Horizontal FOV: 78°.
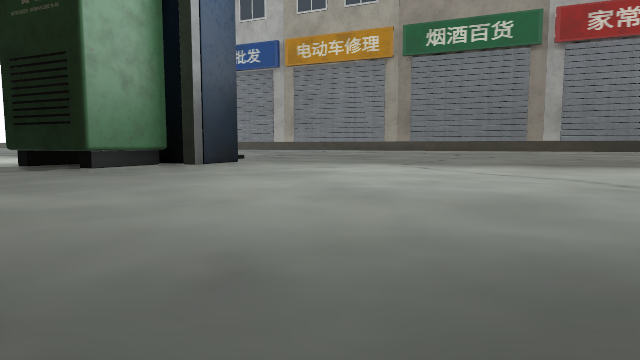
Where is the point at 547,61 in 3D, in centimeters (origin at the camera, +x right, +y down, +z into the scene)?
(609.7, -317.6, 1064.2)

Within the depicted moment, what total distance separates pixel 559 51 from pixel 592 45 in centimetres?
72.6

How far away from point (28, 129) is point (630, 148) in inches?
200.15

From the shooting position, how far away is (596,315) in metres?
0.188

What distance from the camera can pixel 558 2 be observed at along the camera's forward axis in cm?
1043.5

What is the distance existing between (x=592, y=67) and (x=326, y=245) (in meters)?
12.471

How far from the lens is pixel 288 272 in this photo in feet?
0.826

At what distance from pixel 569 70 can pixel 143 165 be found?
11785 millimetres

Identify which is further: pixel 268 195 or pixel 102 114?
pixel 102 114

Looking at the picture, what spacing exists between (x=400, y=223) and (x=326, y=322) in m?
0.241

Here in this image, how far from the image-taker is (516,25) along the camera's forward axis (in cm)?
1072.9

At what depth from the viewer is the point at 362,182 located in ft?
2.778

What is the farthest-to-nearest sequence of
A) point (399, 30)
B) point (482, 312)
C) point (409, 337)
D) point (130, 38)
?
1. point (399, 30)
2. point (130, 38)
3. point (482, 312)
4. point (409, 337)

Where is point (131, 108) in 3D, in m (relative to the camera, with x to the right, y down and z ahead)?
(-0.688, -0.261, 1.449)

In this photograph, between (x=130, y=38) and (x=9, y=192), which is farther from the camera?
(x=130, y=38)

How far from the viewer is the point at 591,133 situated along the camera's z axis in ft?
33.900

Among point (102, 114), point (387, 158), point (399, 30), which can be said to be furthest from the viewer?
point (399, 30)

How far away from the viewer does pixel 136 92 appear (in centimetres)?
146.7

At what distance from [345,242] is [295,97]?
13.623 metres

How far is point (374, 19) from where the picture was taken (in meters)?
12.385

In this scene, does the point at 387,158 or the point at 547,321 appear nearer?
the point at 547,321

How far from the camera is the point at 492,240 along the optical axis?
335 millimetres

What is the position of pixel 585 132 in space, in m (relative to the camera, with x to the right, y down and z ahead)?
(6.942, -1.242, 10.383)
